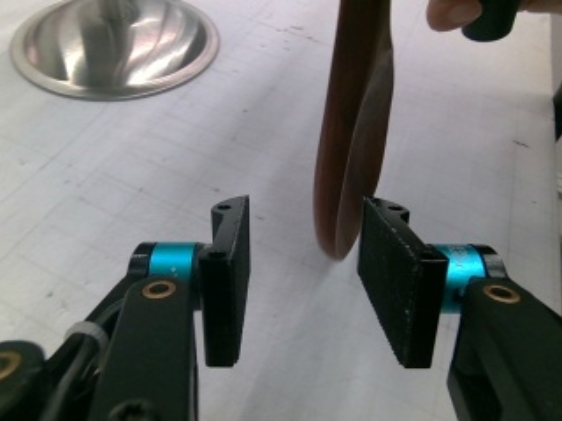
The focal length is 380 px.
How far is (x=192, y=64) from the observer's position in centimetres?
27.1

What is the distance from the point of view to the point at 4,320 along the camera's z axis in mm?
155

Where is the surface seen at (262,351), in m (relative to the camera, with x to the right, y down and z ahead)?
(-0.008, 0.060, 0.160)

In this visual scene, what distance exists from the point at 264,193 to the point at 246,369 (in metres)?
0.094

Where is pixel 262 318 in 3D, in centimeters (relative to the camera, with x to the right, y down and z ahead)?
(-0.8, 4.8, 16.9)

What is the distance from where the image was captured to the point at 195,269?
8.1cm

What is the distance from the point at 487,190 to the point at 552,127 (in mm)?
100

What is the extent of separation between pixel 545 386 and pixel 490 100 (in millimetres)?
297

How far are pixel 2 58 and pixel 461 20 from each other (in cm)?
29.3

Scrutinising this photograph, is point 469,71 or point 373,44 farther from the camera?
point 469,71

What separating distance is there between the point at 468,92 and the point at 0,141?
1.063 feet

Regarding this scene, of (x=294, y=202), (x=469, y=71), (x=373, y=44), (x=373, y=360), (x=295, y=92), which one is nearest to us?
(x=373, y=44)

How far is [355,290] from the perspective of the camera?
183 mm

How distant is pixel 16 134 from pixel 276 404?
0.684 ft

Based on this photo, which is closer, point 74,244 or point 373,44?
point 373,44

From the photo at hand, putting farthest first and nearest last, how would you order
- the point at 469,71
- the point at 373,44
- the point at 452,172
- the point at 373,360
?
the point at 469,71 > the point at 452,172 > the point at 373,360 > the point at 373,44

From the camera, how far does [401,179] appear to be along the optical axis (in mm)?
232

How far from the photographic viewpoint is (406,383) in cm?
16.0

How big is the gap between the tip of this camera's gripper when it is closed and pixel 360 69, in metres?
0.055

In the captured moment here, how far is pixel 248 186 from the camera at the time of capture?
0.702 feet

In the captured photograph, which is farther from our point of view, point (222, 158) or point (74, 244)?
point (222, 158)

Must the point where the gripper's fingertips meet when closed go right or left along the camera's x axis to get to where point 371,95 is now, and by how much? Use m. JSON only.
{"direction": "right", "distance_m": 0.024}

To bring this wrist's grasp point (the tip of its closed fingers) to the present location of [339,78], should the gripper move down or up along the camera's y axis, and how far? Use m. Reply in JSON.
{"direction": "up", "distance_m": 0.049}

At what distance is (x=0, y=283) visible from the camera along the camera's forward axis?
0.537 ft

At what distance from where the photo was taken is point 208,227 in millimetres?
195

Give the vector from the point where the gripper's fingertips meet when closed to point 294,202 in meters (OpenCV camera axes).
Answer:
(0.001, -0.011, 0.098)

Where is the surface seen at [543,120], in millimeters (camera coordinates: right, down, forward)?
(196, -68, 289)
